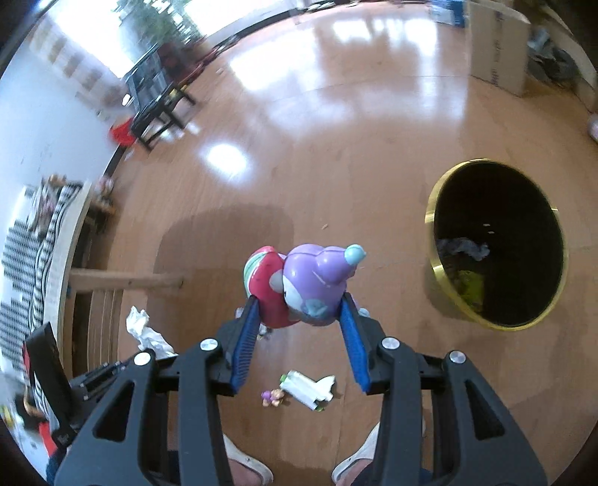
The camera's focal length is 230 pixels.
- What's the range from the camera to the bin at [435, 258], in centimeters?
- 23.5 centimeters
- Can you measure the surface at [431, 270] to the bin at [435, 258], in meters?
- 0.262 meters
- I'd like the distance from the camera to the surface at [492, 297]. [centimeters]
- 35.3 centimeters
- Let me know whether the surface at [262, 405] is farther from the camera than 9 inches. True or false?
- True
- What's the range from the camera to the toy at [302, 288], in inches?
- 4.4 inches
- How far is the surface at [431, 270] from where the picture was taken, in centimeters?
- 45.5 centimeters
